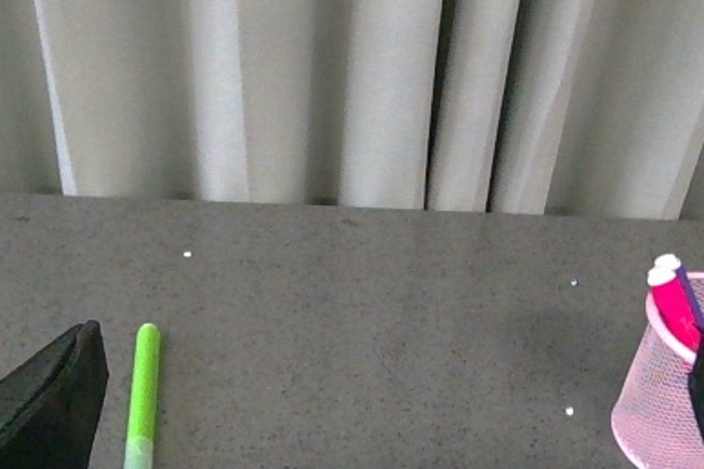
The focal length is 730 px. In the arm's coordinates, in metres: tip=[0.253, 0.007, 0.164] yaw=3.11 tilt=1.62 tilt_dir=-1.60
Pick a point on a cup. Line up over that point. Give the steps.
Cup: at (663, 413)
Where the gripper would land: below the image
Offset right in the image ≈ 0.187 m
Offset up in the image ≈ 0.226 m
Image right, in the arm's axes = (cos(yaw), sin(yaw)) = (cos(3.11), sin(3.11)) = (-1.000, 0.032)
Image up, in the arm's axes = (-sin(yaw), cos(yaw)) = (-0.032, -1.000)
Move = offset right × image right + offset up × image up = 0.187 × (-1.000, 0.032) + 0.226 × (-0.032, -1.000) = (-0.194, -0.220) m
New position = tip + move = (0.253, 0.007) + (-0.194, -0.220) = (0.059, -0.213) m
Distance to move = √((-0.194)² + (-0.220)²) = 0.293 m
Already lined up (within 0.02 m)? 0.293 ≥ 0.02, so no
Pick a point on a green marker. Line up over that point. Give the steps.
Green marker: at (139, 409)
Where the gripper would land: below the image
Offset right in the image ≈ -0.114 m
Offset up in the image ≈ 0.249 m
Image right, in the arm's axes = (cos(yaw), sin(yaw)) = (cos(3.11), sin(3.11)) = (-1.000, 0.032)
Image up, in the arm's axes = (-sin(yaw), cos(yaw)) = (-0.032, -1.000)
Move = offset right × image right + offset up × image up = -0.114 × (-1.000, 0.032) + 0.249 × (-0.032, -1.000) = (0.106, -0.253) m
New position = tip + move = (0.253, 0.007) + (0.106, -0.253) = (0.359, -0.246) m
Distance to move = √(0.106² + (-0.253)²) = 0.274 m
Already lined up (within 0.02 m)? 0.274 ≥ 0.02, so no
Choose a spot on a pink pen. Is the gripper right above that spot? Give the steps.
Pink pen: at (675, 302)
Where the gripper would land: below the image
Offset right in the image ≈ 0.188 m
Offset up in the image ≈ 0.248 m
Image right, in the arm's axes = (cos(yaw), sin(yaw)) = (cos(3.11), sin(3.11)) = (-1.000, 0.032)
Image up, in the arm's axes = (-sin(yaw), cos(yaw)) = (-0.032, -1.000)
Move = offset right × image right + offset up × image up = 0.188 × (-1.000, 0.032) + 0.248 × (-0.032, -1.000) = (-0.196, -0.242) m
New position = tip + move = (0.253, 0.007) + (-0.196, -0.242) = (0.057, -0.235) m
Distance to move = √((-0.196)² + (-0.242)²) = 0.311 m
Lined up (within 0.02 m)? 0.311 ≥ 0.02, so no
